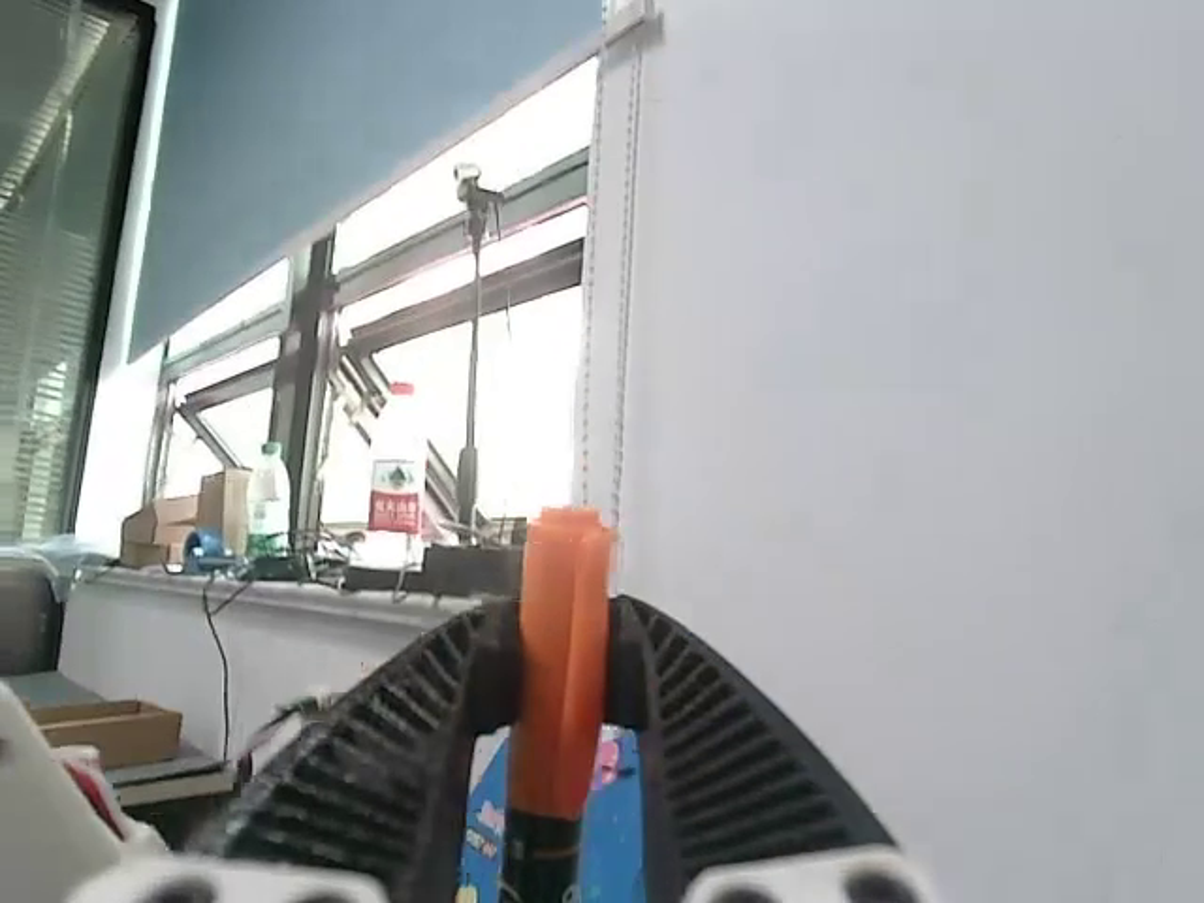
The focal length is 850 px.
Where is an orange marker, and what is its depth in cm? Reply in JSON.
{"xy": [567, 565], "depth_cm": 12.0}
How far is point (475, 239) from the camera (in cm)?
113.2
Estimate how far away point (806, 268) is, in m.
0.601
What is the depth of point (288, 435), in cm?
147.0
